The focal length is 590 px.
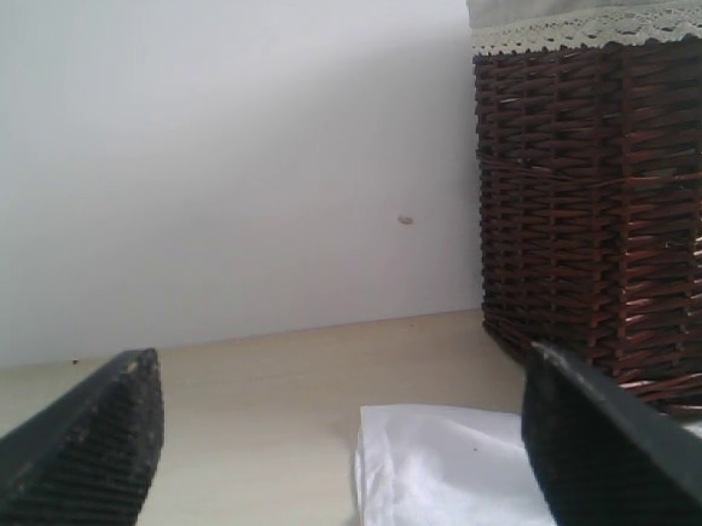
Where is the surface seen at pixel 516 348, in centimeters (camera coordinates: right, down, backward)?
(16.6, 8.6, -60.9)

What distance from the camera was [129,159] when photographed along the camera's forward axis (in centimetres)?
63.0

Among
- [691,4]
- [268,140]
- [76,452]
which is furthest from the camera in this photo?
[268,140]

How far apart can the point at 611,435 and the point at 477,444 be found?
0.42m

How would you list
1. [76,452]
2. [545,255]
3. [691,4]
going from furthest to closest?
[545,255] > [691,4] > [76,452]

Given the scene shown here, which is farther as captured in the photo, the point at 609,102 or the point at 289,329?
the point at 289,329

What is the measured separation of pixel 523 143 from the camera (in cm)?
52.2

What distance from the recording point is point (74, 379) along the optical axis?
2.122ft

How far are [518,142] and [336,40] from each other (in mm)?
227

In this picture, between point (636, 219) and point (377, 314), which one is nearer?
point (636, 219)

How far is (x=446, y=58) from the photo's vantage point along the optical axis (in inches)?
25.32

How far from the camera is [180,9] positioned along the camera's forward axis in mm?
589

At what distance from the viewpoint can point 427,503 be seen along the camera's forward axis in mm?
432

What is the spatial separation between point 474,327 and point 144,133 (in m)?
0.43

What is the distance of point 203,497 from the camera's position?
45.4 cm

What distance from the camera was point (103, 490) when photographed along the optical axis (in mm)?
96

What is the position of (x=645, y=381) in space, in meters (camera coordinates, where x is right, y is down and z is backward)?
(0.227, 0.091, -0.475)

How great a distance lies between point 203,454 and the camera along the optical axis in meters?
0.50

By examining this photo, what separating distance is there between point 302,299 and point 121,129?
27.7 centimetres

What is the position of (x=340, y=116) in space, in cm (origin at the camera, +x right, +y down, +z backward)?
(-1.2, -16.1, -64.7)

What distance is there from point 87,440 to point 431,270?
0.65 meters

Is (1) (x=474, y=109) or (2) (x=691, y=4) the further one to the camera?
(1) (x=474, y=109)

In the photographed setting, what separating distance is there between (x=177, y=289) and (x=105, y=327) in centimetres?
9.3
